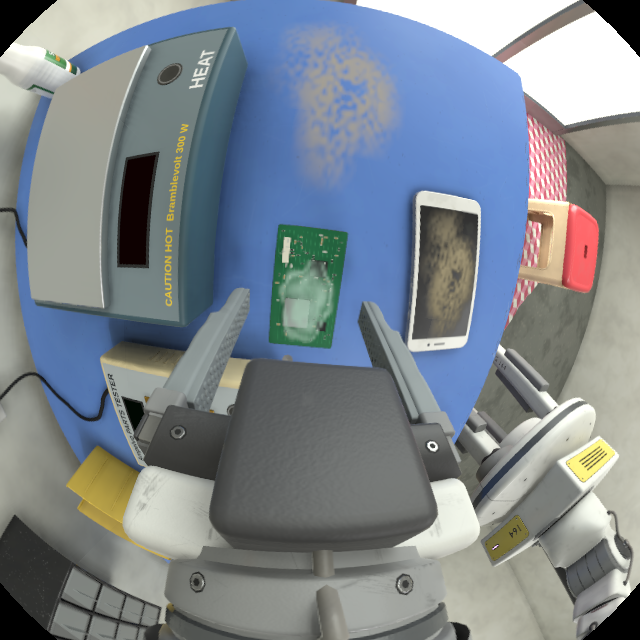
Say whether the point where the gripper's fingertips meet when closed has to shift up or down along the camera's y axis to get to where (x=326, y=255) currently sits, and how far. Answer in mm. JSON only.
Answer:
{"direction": "up", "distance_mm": 41}

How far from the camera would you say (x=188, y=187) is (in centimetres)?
11.5

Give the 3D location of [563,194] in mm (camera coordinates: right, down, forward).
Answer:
(1482, -764, 853)

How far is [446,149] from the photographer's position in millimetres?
165

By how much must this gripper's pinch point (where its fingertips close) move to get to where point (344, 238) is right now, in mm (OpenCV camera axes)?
(29, -54, 20)

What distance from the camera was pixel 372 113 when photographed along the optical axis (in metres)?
0.153

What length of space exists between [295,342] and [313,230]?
94 mm

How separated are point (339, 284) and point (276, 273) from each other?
0.168 feet

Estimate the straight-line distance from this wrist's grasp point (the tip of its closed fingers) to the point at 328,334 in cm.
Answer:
5.3

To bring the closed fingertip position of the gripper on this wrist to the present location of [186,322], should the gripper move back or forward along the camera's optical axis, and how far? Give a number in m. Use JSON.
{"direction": "back", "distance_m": 0.025}

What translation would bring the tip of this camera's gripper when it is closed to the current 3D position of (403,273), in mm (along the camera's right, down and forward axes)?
(81, -30, 33)

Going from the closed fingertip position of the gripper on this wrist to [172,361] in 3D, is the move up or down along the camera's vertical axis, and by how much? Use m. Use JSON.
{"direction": "down", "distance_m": 0.045}

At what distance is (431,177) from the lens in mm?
174

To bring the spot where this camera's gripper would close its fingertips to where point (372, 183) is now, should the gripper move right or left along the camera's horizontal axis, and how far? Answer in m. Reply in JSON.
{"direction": "right", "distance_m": 0.052}

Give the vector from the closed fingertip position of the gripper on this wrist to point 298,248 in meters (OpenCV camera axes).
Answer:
(-0.007, -0.046, 0.020)

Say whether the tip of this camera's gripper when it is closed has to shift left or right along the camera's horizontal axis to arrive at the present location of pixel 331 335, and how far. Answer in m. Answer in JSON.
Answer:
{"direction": "right", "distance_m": 0.020}

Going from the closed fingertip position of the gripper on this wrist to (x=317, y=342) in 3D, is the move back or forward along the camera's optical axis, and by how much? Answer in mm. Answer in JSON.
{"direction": "forward", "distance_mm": 46}

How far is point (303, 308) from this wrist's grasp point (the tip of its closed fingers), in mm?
33

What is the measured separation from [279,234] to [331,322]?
0.274 feet

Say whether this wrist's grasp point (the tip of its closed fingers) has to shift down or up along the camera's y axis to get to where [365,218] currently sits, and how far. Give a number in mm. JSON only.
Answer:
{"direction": "up", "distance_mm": 71}
